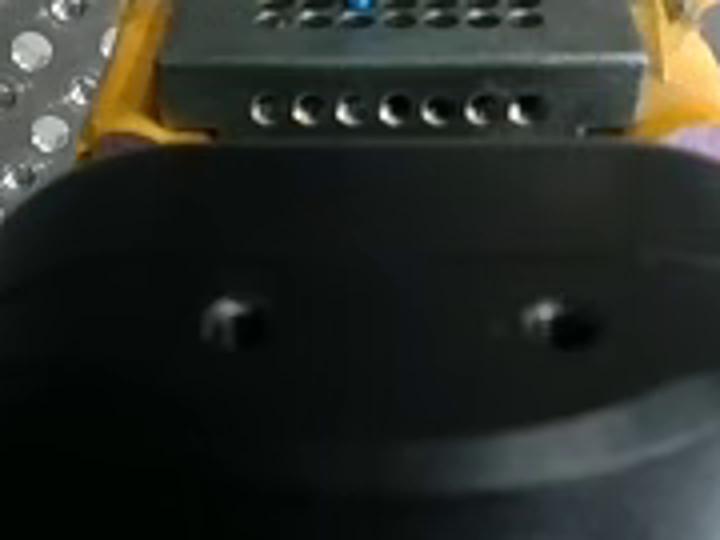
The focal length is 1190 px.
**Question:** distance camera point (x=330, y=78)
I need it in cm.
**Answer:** 10.6

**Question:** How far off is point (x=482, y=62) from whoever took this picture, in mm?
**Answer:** 104

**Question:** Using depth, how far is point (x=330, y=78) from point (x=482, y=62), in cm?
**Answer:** 1.3

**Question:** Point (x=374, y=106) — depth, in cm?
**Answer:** 10.7

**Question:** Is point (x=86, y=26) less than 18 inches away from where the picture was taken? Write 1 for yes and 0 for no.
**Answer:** 1

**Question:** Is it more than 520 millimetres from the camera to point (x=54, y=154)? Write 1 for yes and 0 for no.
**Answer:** 0

